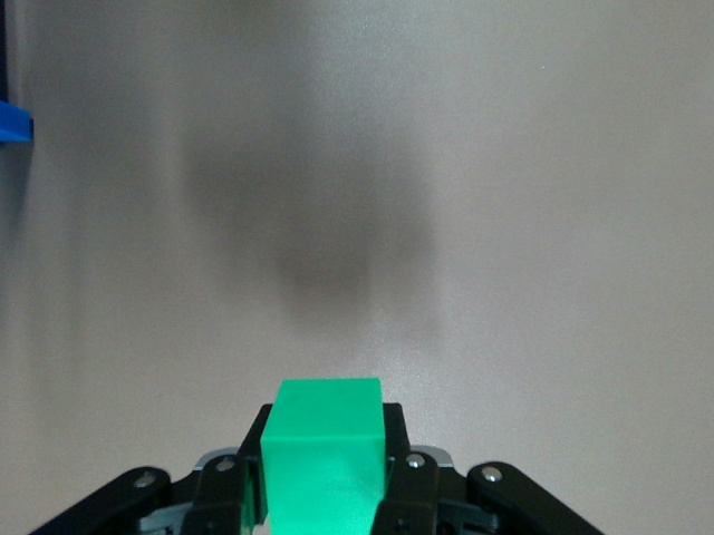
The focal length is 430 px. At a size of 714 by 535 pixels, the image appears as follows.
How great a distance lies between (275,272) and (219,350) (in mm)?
57

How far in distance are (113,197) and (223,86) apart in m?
0.092

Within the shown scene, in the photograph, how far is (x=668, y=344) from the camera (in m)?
0.247

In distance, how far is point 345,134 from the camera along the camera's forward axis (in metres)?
0.248

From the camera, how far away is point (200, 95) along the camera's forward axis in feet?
0.818

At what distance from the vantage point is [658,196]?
24.4 centimetres

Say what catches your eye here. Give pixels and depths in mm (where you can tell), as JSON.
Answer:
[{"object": "green cube", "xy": [330, 440], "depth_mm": 117}, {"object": "bin", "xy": [13, 122]}]

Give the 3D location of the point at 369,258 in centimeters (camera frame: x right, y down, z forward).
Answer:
(0.6, -0.6, 25.0)

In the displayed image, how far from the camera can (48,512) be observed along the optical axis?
0.258 m

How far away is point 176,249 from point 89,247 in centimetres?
5.3

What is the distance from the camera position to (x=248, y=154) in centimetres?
25.0

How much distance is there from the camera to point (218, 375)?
25.4cm

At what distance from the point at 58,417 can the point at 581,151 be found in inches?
13.60

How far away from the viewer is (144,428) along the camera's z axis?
25.5 centimetres

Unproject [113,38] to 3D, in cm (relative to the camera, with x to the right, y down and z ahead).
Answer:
(-14.4, -13.5, 25.0)
